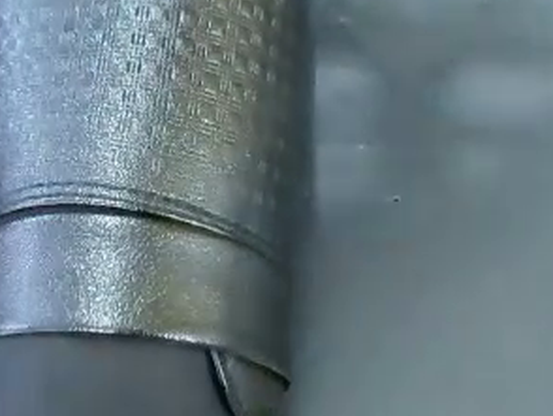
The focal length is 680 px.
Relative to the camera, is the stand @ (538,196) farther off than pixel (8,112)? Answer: yep
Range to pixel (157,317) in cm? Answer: 10.8 cm
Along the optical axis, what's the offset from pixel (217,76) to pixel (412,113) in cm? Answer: 5.8 cm
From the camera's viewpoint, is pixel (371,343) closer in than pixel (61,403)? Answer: nope
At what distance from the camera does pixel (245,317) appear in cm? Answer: 11.6 cm
